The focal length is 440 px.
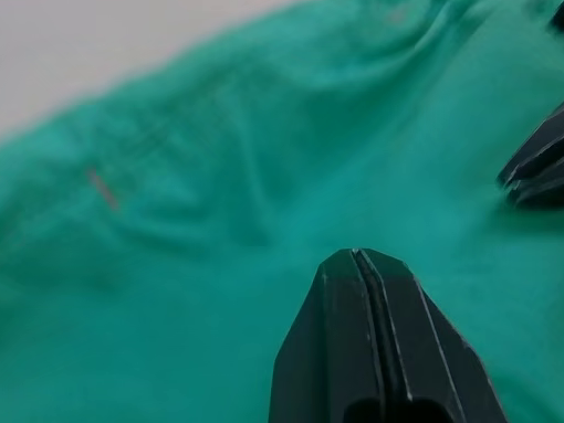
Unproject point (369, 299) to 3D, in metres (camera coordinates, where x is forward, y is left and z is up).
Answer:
(0.070, -0.014, -0.014)

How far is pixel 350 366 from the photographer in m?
0.059

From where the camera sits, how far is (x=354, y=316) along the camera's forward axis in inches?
2.63

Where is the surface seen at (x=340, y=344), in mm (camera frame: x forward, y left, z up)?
(62, -8, -19)

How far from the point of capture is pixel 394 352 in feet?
0.199

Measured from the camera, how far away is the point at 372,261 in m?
0.081

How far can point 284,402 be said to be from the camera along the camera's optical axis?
0.059m

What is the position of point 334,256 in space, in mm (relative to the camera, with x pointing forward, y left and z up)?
(87, -11, -9)

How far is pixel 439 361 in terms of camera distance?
0.197 feet

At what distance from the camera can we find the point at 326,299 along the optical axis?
70 millimetres

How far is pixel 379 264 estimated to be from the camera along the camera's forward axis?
0.258 feet

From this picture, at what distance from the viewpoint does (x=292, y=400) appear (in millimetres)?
59
